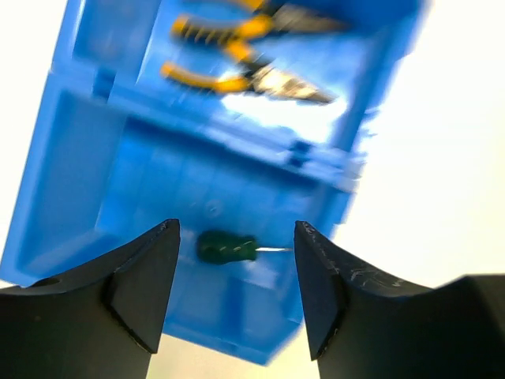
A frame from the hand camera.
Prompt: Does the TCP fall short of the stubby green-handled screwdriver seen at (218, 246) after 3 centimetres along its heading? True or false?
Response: true

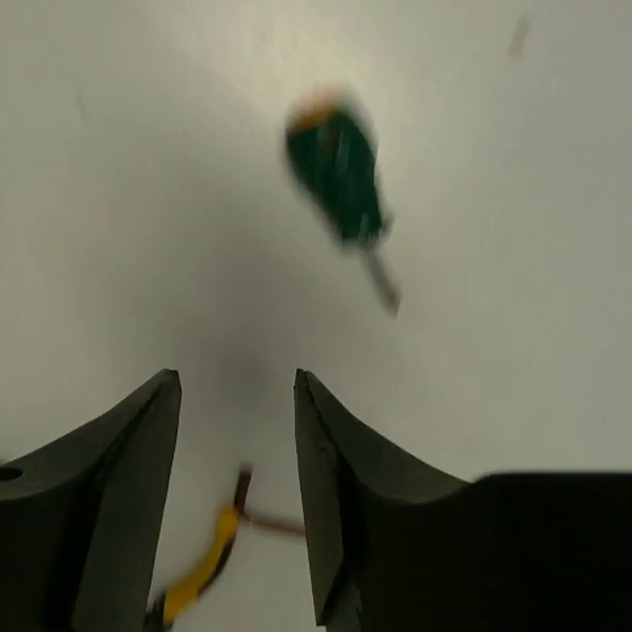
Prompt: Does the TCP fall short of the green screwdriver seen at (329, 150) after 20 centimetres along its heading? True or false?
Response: false

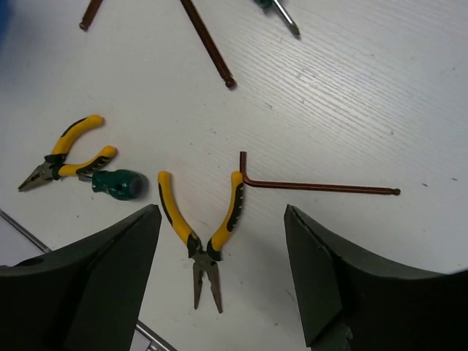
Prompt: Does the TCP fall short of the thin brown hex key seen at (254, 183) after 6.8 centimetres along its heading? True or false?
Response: true

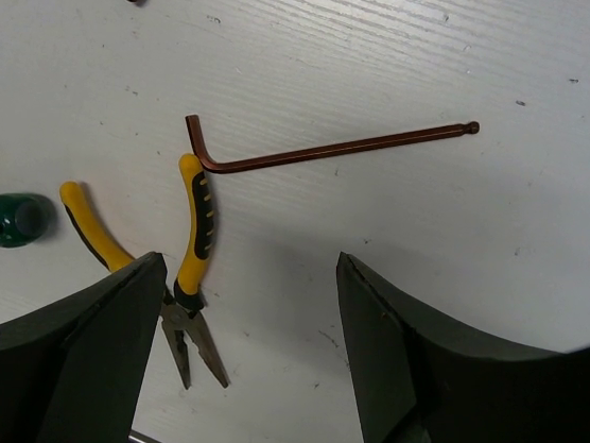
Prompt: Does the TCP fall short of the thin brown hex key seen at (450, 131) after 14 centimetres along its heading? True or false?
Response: false

